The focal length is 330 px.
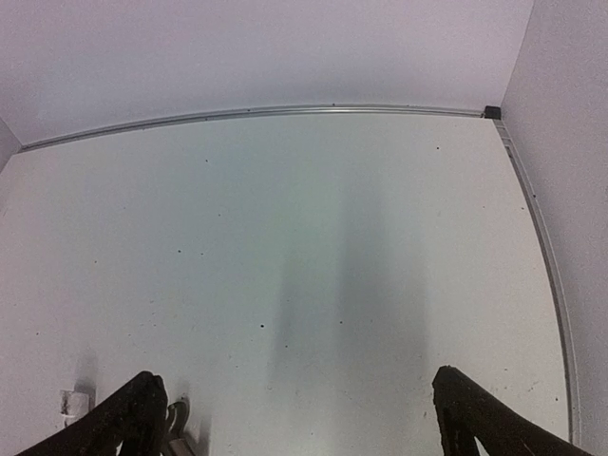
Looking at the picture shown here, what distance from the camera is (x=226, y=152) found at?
0.488 meters

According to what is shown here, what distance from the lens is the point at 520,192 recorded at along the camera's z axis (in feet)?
1.268

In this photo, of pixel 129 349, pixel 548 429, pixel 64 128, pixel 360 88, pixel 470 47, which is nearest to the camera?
pixel 548 429

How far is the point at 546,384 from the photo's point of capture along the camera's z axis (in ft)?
0.830

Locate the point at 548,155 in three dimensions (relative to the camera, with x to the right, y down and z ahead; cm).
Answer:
(34.9, -10.2, 35.4)

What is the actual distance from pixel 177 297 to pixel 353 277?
206mm

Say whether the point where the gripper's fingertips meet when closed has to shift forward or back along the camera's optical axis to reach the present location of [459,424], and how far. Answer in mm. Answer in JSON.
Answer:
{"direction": "back", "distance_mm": 18}

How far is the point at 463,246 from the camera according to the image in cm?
35.6

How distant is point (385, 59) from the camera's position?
457mm

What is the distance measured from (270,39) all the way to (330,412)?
1.654 ft

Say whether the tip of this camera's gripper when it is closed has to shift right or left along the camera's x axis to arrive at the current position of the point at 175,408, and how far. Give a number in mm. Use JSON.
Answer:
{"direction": "left", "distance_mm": 124}

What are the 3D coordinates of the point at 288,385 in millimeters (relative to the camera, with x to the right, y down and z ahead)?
(-9, 155, 299)

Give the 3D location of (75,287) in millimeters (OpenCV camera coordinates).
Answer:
(-314, 83, 387)

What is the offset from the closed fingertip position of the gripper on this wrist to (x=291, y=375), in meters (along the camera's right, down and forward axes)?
(-0.008, 0.095, 0.210)

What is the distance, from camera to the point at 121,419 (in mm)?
68

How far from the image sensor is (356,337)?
317mm

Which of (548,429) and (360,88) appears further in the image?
(360,88)

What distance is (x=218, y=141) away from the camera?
50.5 centimetres

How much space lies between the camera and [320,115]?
51.1cm

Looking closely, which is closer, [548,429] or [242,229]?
[548,429]

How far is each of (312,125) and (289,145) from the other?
0.183 feet

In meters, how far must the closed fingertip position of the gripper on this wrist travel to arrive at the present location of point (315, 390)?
0.226

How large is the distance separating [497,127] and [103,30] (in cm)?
69.6

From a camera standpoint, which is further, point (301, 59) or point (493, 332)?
point (301, 59)

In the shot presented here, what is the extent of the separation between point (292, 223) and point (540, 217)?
34.0 cm

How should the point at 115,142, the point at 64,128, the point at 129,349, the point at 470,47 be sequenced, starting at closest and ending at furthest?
the point at 129,349
the point at 470,47
the point at 115,142
the point at 64,128

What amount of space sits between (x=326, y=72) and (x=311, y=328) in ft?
1.295
